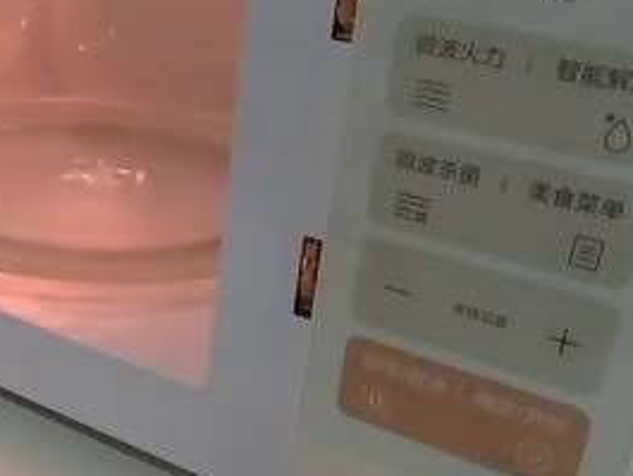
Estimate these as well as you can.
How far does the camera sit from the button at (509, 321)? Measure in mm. 216 mm
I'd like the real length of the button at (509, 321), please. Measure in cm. 5.9 cm
